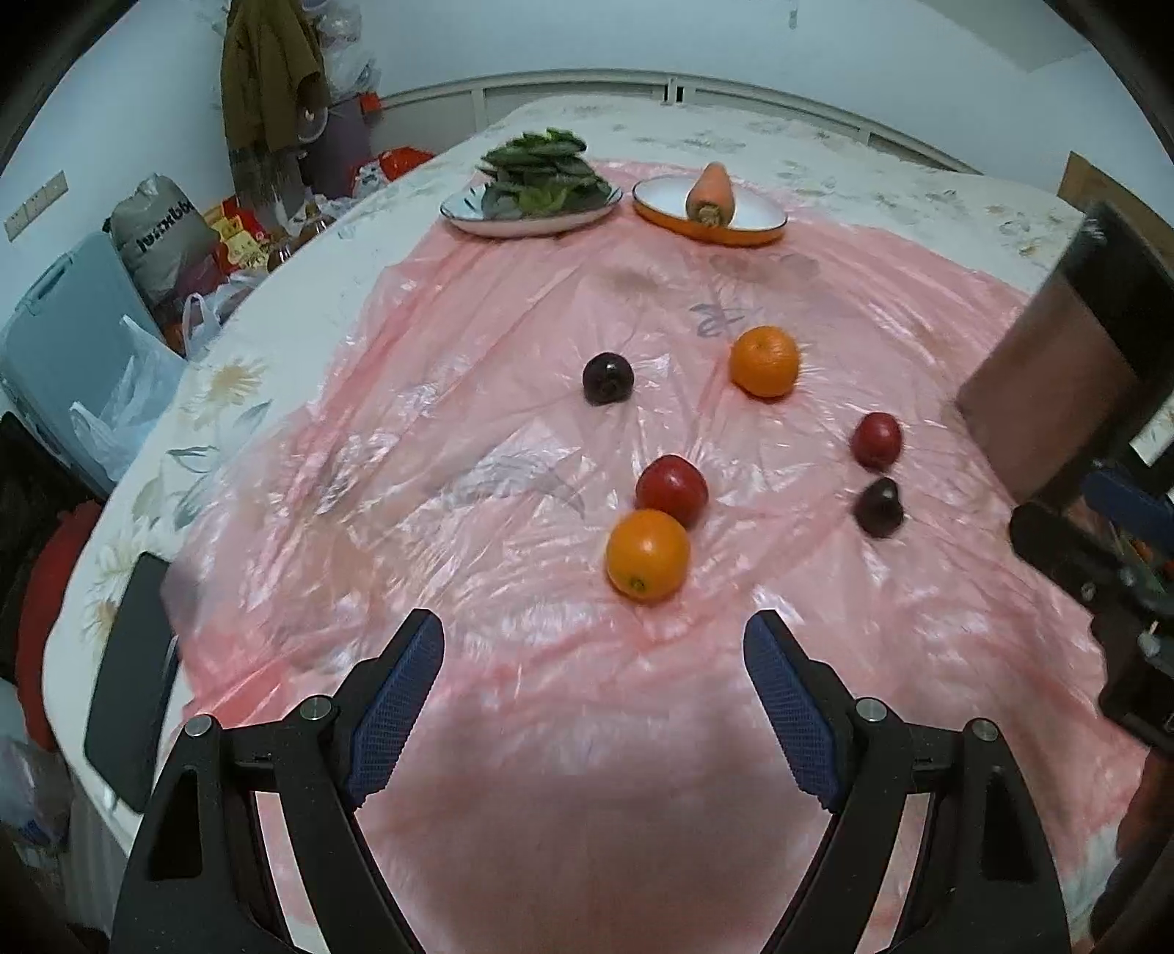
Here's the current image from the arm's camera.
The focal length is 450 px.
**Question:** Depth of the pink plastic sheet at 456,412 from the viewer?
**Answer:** 0.234m.

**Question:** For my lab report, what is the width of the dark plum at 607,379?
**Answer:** 0.028m.

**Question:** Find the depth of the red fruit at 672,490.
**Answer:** 0.199m.

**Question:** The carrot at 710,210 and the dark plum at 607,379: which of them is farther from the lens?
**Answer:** The carrot.

